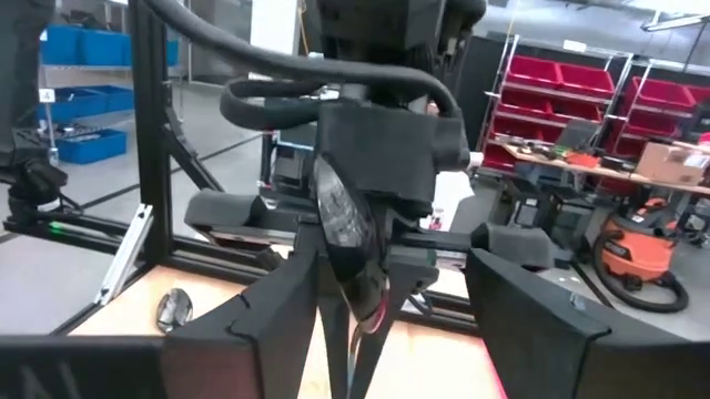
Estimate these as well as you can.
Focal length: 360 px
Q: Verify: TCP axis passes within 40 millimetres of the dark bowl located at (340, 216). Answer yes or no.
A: Yes.
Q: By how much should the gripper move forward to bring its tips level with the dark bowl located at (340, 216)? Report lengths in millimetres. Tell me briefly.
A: Approximately 7 millimetres.
